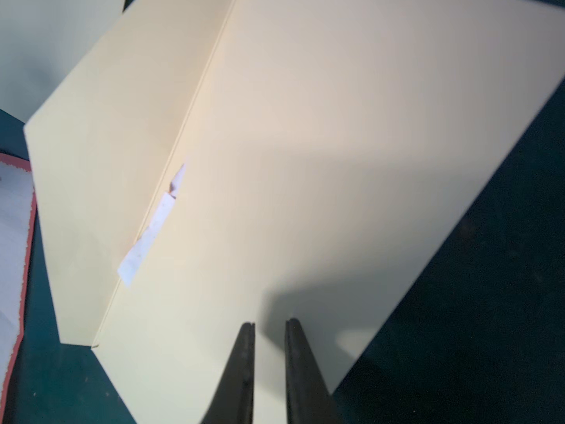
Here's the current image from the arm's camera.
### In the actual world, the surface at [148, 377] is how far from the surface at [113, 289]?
48 millimeters

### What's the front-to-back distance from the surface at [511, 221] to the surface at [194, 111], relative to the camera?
36 millimeters

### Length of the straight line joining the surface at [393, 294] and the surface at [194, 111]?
106 millimeters

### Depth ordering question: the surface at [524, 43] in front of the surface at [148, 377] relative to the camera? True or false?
true

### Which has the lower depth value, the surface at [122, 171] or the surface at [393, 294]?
the surface at [393, 294]

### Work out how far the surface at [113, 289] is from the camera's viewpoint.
147 millimeters

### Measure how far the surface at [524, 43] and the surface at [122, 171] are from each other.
149 millimeters

